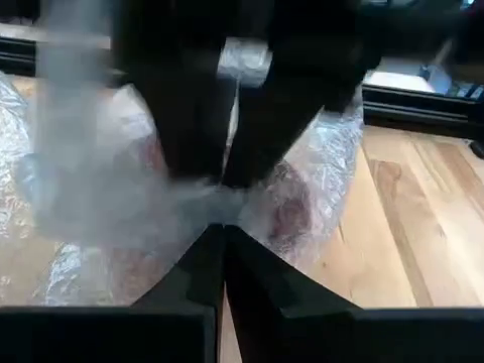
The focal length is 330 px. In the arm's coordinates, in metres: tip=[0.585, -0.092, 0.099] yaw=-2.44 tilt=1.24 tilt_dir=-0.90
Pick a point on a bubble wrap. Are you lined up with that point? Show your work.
Bubble wrap: at (209, 206)
Where the gripper would land if lowered straight down: (204, 361)
Error right in the image ≈ -0.006 m
Error up in the image ≈ 0.018 m
Image right, in the arm's axes = (cos(yaw), sin(yaw)) = (cos(-2.44), sin(-2.44)) = (-0.764, -0.645)
Image up, in the arm's axes = (-sin(yaw), cos(yaw)) = (0.645, -0.764)
Move = error right × image right + error up × image up = -0.006 × (-0.764, -0.645) + 0.018 × (0.645, -0.764) = (0.016, -0.010) m
Goal = tip + move = (0.585, -0.092) + (0.016, -0.010) = (0.601, -0.102) m
Length of the move = √(0.016² + (-0.010)²) = 0.019 m
Lined up (within 0.02 m)? 0.019 < 0.02, so yes
